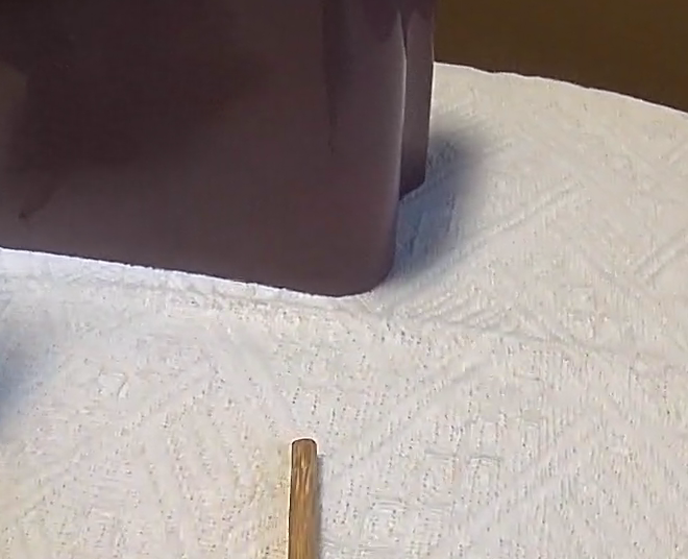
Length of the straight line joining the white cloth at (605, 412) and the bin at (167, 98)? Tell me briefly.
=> Somewhere around 13.7 cm.
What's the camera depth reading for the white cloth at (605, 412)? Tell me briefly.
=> The white cloth at (605, 412) sits about 15.7 cm away.
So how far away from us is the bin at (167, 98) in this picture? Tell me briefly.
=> The bin at (167, 98) sits about 15.5 cm away.
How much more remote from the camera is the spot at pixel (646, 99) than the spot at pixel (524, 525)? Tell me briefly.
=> Roughly 45.8 cm farther from the camera.
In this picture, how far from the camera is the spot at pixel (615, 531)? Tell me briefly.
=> Depth: 13.3 cm.
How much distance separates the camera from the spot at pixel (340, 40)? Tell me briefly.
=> 13.5 cm from the camera.
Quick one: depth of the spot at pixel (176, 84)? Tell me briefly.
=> Depth: 15.2 cm.
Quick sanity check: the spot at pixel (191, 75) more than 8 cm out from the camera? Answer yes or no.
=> Yes
